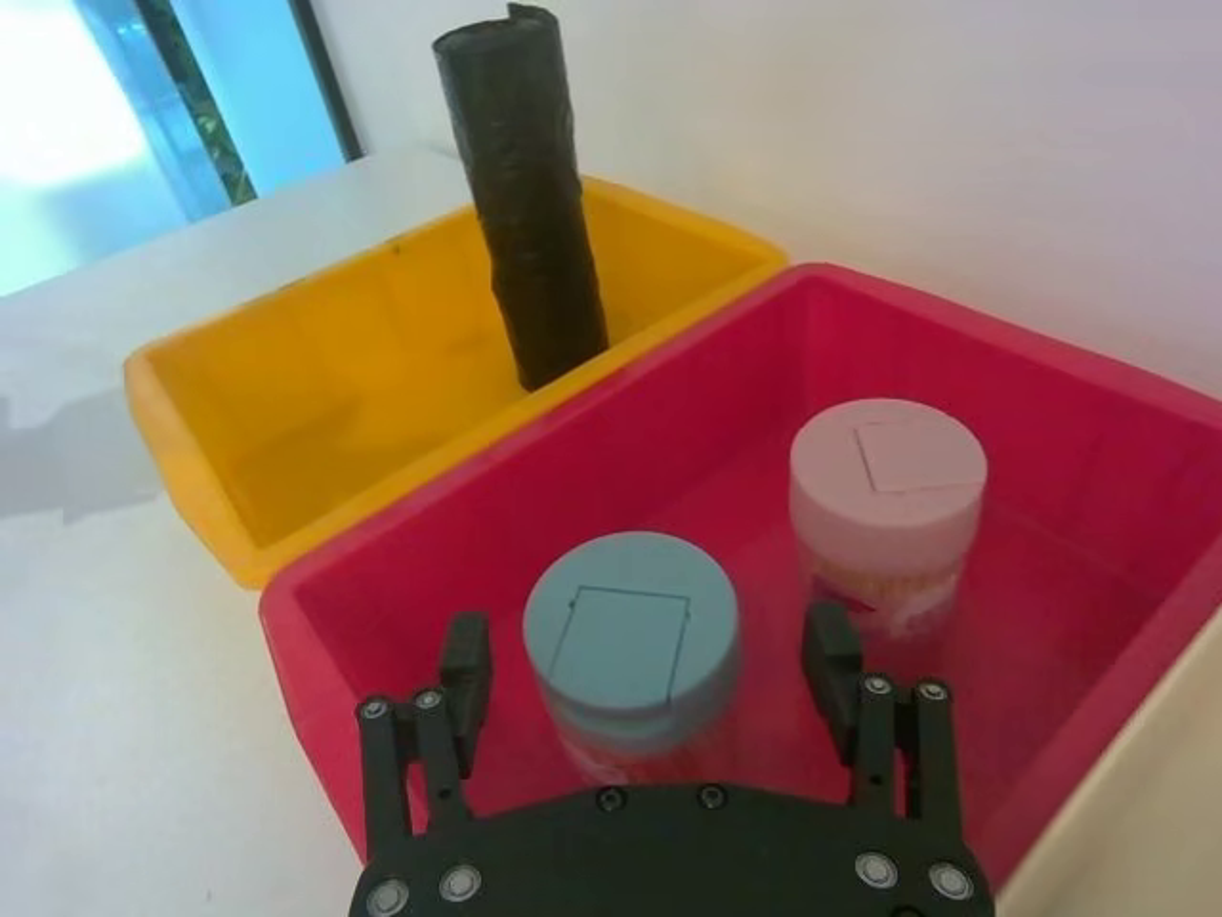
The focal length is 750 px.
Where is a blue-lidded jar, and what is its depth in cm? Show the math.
Position in the image: (631, 633)
Opposite edges: (531, 657), (739, 657)
Size in pixels = 739 - 531 = 208 px
Physical size ≈ 4.6 cm
Depth = focal length * physical size / size in pixels = 750 * 4.6 / 208 = 16.6 cm
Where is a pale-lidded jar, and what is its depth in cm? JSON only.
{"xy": [888, 476], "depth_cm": 19.3}
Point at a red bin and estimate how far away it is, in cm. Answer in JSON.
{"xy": [1068, 461], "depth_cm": 24.5}
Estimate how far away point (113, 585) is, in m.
0.320
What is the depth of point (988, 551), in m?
0.261
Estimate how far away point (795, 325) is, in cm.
30.1
